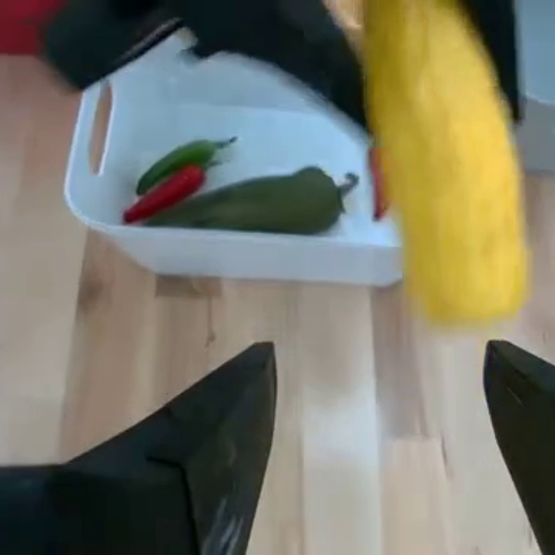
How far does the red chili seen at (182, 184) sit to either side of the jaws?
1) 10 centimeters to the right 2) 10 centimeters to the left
2

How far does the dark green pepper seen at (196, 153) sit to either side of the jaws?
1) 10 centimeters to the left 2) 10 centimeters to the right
1

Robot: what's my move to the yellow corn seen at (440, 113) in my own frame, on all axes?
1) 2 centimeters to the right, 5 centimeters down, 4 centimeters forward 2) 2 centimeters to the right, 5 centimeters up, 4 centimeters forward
2

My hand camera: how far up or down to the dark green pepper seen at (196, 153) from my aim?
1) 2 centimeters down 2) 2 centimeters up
2

